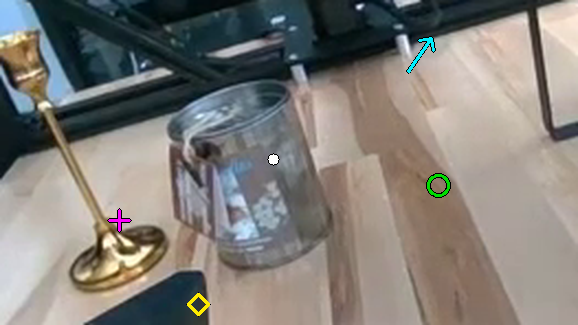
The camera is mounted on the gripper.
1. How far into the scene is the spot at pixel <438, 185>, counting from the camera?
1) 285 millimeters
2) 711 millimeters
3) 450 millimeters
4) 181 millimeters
3
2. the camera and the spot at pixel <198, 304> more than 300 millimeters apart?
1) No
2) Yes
1
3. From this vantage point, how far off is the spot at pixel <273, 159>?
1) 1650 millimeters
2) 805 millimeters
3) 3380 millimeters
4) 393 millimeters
4
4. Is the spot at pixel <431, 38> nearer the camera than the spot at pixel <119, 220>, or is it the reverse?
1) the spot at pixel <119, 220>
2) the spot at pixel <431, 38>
1
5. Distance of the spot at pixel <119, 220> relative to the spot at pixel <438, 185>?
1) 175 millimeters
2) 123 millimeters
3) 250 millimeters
3
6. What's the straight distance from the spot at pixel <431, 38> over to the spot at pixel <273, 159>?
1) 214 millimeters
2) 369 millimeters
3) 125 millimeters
2
